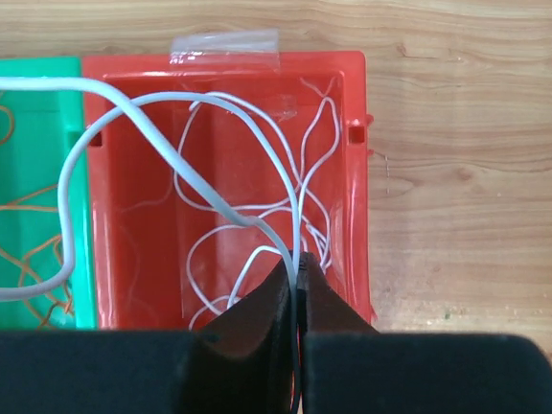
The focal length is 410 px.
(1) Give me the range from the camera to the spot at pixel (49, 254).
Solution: 10.7 inches
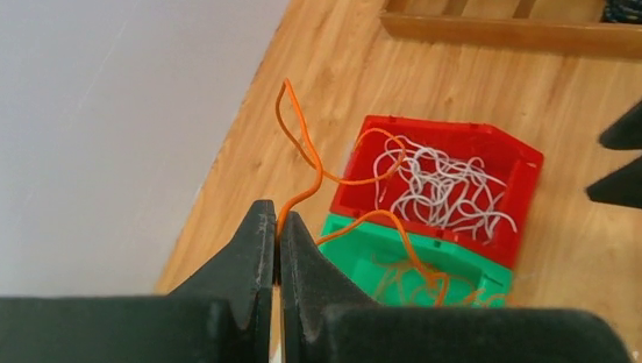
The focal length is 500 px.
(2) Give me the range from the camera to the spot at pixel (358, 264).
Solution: 22.9 inches
